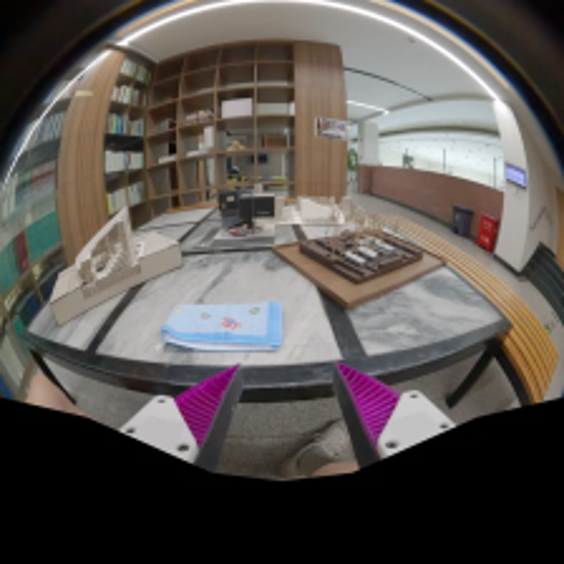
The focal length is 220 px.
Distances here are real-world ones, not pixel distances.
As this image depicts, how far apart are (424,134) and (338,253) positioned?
6269 mm

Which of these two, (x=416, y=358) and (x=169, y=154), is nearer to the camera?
(x=416, y=358)

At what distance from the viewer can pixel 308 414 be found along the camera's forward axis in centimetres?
67.8

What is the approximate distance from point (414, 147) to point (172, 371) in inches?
278.82

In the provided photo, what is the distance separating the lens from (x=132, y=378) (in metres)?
0.31

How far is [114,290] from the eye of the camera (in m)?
0.56

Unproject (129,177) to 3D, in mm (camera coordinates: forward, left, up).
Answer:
(2226, 2119, 1443)

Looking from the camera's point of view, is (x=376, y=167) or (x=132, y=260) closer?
(x=132, y=260)

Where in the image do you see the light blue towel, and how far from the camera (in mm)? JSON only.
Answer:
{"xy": [225, 326], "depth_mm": 425}

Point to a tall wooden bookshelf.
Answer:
(222,132)

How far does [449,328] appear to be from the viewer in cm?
40.1

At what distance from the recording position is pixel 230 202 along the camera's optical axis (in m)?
1.03

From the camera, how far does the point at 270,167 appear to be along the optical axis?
5851 millimetres

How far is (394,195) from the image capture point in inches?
215.20

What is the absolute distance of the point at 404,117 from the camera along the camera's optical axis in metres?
4.28

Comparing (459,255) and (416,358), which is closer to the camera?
(416,358)

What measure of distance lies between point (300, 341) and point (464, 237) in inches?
167.78

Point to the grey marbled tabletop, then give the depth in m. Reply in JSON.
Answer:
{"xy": [378, 323], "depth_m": 0.446}

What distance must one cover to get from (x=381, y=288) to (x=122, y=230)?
0.79 meters

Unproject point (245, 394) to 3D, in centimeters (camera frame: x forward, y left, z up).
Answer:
(32.3, 6.0, -18.3)
